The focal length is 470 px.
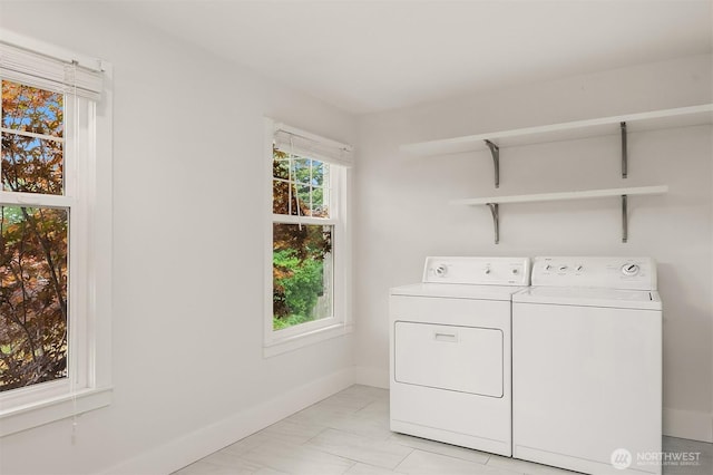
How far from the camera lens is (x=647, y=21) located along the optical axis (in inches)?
88.3

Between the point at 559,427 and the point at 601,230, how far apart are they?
49.3 inches

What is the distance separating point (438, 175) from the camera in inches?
137

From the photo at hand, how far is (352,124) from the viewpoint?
3777 millimetres

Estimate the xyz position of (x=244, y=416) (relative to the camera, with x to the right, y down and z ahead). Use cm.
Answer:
(-65, 104, 271)

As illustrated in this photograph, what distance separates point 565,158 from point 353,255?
1706mm

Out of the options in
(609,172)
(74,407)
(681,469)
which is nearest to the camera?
(74,407)

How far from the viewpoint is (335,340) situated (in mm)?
3568

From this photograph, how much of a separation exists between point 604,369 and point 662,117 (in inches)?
53.0

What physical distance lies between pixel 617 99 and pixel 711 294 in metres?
1.25

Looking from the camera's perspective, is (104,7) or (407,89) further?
(407,89)

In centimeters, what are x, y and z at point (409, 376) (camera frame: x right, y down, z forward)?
(31, 81, 273)

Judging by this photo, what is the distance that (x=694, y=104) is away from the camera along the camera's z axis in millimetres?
2676

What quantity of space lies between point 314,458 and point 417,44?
2.24 m

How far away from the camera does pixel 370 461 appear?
95.0 inches

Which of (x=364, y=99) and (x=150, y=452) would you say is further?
(x=364, y=99)

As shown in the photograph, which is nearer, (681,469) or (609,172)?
(681,469)

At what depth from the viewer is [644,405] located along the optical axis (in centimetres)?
213

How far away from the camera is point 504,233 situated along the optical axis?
10.5 ft

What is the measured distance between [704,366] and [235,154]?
2924 millimetres

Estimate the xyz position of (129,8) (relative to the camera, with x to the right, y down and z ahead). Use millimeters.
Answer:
(-1011, -1021, 2084)

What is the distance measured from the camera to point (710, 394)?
263 cm

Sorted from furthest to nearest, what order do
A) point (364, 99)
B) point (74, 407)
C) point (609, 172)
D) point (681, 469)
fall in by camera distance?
point (364, 99)
point (609, 172)
point (681, 469)
point (74, 407)
